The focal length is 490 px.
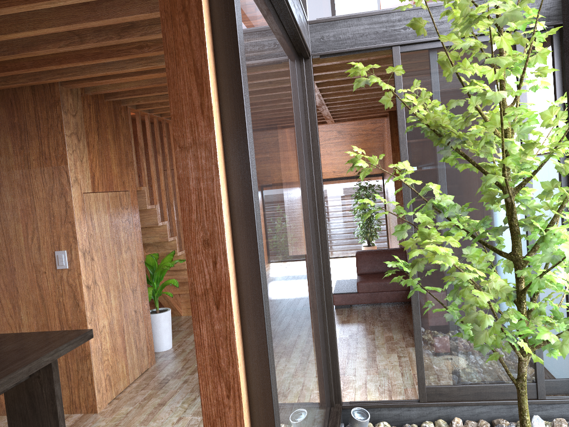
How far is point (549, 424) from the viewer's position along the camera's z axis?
3.00m

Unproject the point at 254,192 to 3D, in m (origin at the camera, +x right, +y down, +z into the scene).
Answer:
(-0.09, -0.06, 1.16)

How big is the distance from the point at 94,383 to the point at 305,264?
1.96 meters

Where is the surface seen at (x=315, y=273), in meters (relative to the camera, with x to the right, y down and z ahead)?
(0.14, 0.35, 3.00)

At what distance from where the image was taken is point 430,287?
230 cm

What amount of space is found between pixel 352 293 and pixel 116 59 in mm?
3790

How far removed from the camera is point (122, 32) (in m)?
2.51

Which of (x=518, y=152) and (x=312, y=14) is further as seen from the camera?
(x=312, y=14)

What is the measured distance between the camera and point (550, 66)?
299 centimetres

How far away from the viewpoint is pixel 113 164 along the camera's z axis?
399 centimetres

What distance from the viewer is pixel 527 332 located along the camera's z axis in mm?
1915

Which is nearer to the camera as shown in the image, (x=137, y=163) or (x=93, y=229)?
(x=93, y=229)

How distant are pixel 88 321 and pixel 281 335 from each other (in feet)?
7.34

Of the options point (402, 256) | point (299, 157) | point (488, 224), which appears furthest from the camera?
point (402, 256)

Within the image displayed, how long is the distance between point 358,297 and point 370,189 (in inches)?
150

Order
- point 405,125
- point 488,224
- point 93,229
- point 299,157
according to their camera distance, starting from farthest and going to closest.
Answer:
point 93,229
point 405,125
point 299,157
point 488,224

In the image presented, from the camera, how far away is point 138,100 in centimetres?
419

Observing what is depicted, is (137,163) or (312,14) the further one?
(137,163)

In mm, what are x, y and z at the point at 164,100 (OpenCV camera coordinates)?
(-1088, -983, 4176)

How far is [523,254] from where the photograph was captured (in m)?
3.04

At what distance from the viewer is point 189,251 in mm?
1127

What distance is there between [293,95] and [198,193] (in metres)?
1.65

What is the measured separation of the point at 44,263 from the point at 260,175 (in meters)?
2.51
